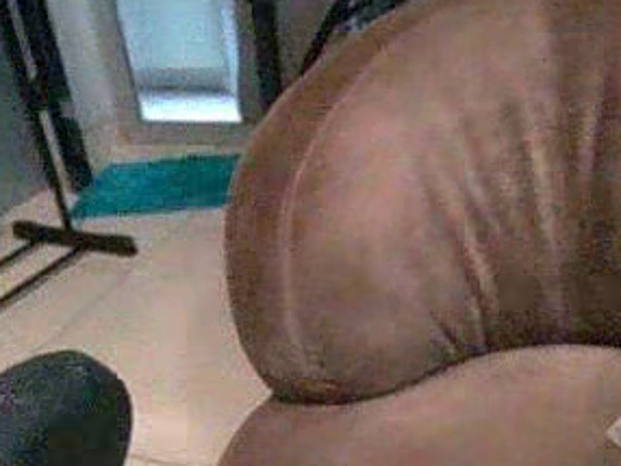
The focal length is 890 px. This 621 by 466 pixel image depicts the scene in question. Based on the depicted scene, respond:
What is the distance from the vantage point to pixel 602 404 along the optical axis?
74.4cm

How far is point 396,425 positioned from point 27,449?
70.4 centimetres

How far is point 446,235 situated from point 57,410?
2.421 ft

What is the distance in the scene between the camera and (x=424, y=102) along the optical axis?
801mm

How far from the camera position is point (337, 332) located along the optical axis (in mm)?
781

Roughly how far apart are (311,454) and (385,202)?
22.7 centimetres

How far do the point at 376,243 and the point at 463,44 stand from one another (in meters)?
0.199

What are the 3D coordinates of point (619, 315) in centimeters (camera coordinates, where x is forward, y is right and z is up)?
(82.4, 29.1, -7.8)

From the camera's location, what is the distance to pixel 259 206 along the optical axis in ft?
2.549

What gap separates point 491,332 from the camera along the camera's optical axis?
2.775 ft

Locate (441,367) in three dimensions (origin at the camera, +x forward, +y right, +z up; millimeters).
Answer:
(834, 126, -128)

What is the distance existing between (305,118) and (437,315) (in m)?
0.215

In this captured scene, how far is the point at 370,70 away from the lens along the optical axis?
2.646 ft

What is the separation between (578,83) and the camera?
0.807 metres

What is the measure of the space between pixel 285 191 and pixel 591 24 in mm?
312

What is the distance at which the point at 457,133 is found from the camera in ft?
2.640

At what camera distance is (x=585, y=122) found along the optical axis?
0.803 m

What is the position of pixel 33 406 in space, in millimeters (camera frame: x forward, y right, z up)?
(82, -26, -16)
